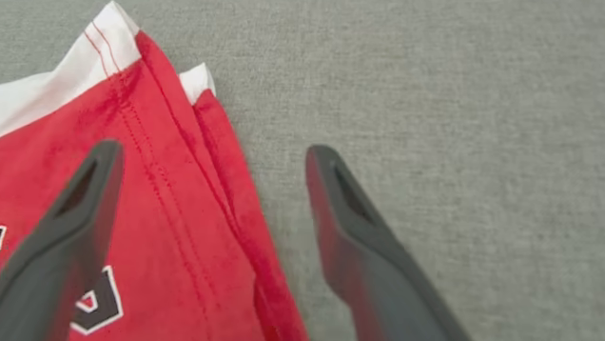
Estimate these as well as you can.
Of the spot at pixel (415, 127) and the spot at pixel (178, 325), the camera is farther from the spot at pixel (415, 127).
The distance from the camera to the spot at pixel (584, 123) is 16.0 cm.
The depth gap between the spot at pixel (261, 290) and the farther spot at pixel (405, 168) is 2.1 cm.
The camera is separated from the spot at pixel (452, 272) by 14.0 cm.
Seen from the camera, the spot at pixel (50, 163) lies at a depth of 15.6 cm.
The straight-line distance between the spot at pixel (178, 325) and the spot at pixel (584, 123) is 13.8 cm.
